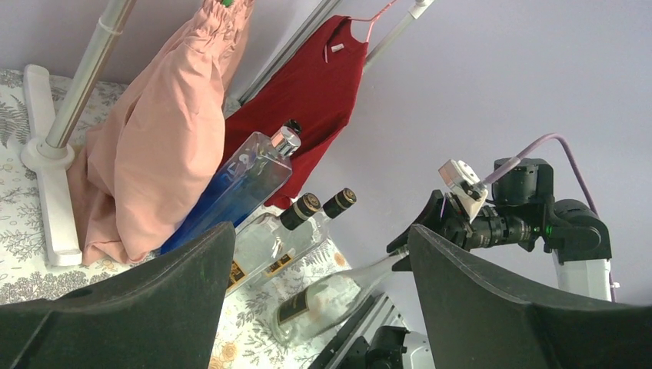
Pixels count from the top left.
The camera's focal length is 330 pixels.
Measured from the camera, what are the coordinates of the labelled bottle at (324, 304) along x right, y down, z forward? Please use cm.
(-0.5, 19.0, 54.1)
